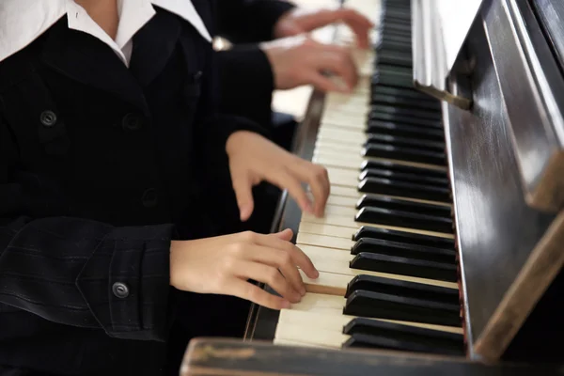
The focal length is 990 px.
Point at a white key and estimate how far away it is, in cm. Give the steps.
Location: (327, 324)
Edge pixels: (278, 324), (461, 328)
Apparent size = sqrt((461 - 278)^2 + (328 - 324)^2) = 183 px
Physical size: about 14.5 cm
Depth = focal length * physical size / apparent size = 990 * 14.5 / 183 = 78.4 cm
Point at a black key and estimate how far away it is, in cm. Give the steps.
Location: (401, 337)
Edge pixels: (343, 331), (463, 345)
Apparent size = sqrt((463 - 343)^2 + (345 - 331)^2) = 121 px
Physical size: about 9.5 cm
Depth = focal length * physical size / apparent size = 990 * 9.5 / 121 = 77.7 cm
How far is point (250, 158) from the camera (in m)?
1.05
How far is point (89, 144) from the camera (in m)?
0.95
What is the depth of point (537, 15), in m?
0.86
